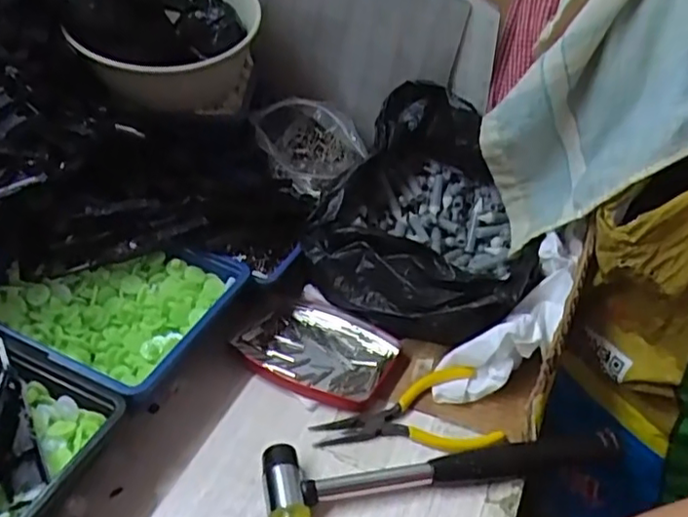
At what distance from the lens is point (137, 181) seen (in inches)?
20.89

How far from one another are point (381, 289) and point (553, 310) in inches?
5.17

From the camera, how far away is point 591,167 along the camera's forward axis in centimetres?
46.4

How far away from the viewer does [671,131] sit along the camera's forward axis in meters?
0.381

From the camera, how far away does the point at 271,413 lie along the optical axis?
44.9 centimetres

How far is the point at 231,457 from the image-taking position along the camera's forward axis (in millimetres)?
415

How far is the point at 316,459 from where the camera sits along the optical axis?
0.414 metres

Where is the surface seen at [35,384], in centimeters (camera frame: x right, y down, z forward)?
(-18.8, 7.7, 38.5)

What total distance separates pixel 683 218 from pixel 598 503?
1.146 feet

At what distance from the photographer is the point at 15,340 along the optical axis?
1.288 feet

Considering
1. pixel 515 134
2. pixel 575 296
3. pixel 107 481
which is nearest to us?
pixel 107 481

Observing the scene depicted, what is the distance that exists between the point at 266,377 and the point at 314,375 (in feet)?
0.120

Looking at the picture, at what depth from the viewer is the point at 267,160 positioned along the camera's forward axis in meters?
0.590

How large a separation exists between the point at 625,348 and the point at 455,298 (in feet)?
0.461

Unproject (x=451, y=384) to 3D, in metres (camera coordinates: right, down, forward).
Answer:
(0.079, 0.093, 0.463)

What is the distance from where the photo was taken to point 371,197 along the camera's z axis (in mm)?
595

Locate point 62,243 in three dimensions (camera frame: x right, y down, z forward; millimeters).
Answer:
(-210, -11, 472)

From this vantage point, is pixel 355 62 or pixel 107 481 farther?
pixel 355 62

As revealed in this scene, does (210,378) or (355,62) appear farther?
(355,62)

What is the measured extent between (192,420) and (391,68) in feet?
1.255

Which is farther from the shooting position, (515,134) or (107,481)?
(515,134)

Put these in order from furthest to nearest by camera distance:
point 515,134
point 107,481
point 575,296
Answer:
point 515,134 → point 575,296 → point 107,481

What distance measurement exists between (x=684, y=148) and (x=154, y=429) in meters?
0.388
